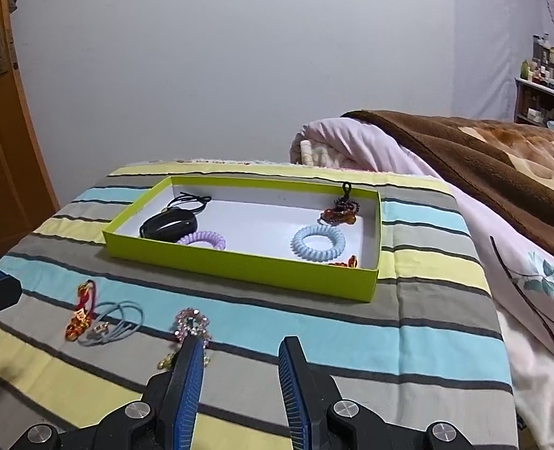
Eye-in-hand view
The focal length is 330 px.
Between point (136,350) and point (353,176), the one more in the foreground is point (136,350).
The distance of point (353,176) from point (512,214) is about 32.2 centimeters.
When point (49,90) and point (230,438) are compared by distance to the camera, the closer is point (230,438).
In the real scene, point (136,350) and point (230,438) are separated by 10.7 centimeters, point to point.
